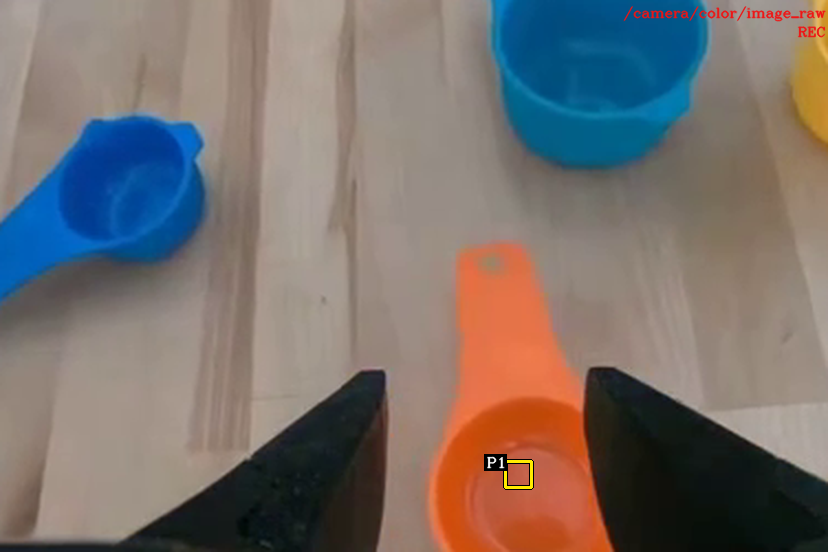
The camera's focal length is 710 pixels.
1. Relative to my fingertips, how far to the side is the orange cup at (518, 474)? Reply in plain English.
Maybe 0.028 meters right.
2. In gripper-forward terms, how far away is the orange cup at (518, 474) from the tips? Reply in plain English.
Looks like 0.130 meters.
